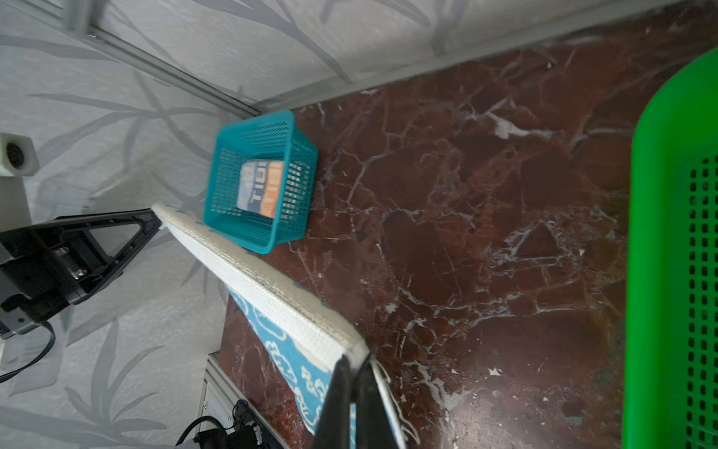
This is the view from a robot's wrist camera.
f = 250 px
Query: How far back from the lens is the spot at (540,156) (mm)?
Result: 310
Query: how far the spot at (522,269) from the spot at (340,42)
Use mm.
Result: 448
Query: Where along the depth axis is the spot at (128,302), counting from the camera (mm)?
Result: 644
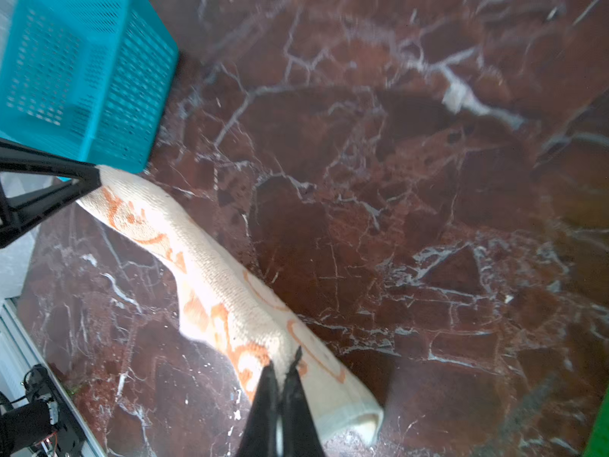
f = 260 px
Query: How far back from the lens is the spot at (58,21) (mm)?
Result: 433
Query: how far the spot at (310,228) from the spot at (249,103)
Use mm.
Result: 175
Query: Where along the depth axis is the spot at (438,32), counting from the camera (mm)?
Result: 258
